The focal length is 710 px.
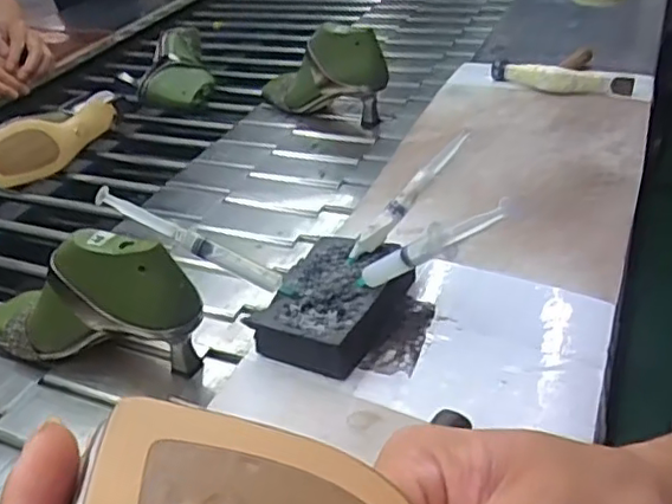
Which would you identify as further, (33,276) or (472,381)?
(33,276)

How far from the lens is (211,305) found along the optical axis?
0.68 m

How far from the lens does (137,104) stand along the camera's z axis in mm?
1101

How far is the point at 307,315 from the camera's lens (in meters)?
0.52

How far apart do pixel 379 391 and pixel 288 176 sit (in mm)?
449

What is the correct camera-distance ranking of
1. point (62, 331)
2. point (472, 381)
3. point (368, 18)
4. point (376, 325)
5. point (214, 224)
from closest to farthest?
1. point (472, 381)
2. point (376, 325)
3. point (62, 331)
4. point (214, 224)
5. point (368, 18)

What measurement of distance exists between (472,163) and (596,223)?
5.52 inches

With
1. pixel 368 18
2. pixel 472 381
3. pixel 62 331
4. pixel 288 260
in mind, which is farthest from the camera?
pixel 368 18

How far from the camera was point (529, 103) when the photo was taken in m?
0.87

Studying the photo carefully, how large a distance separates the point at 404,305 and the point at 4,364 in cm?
37.0

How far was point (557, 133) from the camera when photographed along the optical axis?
0.80 meters

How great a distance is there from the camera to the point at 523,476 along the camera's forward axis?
214 millimetres

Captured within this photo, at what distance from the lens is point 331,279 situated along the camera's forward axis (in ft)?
1.83

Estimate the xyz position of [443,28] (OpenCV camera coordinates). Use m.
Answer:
(0.194, -0.405, 1.295)

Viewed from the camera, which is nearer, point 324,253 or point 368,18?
point 324,253

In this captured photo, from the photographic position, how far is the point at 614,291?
22.37 inches

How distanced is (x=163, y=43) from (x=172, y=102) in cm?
14.0

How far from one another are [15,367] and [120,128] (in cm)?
52.5

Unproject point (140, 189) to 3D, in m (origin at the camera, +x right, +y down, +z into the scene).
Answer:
(-0.257, -0.081, 0.915)

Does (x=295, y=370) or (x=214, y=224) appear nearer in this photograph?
(x=295, y=370)

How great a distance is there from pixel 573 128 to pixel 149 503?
2.403 feet

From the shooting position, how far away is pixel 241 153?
3.190 feet

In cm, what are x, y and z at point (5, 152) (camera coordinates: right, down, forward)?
(-42.9, -13.0, 90.2)
